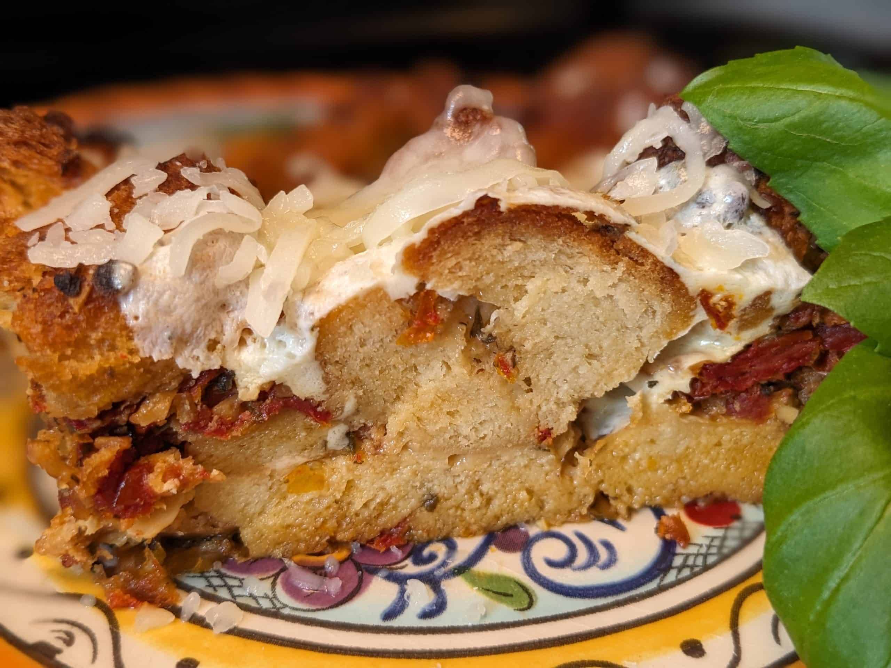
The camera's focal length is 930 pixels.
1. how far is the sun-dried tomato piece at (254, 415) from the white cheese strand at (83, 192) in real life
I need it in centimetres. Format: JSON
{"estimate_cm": 3.9}
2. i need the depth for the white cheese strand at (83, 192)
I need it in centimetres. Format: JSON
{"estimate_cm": 12.8}
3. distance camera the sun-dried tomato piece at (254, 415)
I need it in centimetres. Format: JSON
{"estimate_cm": 12.7}
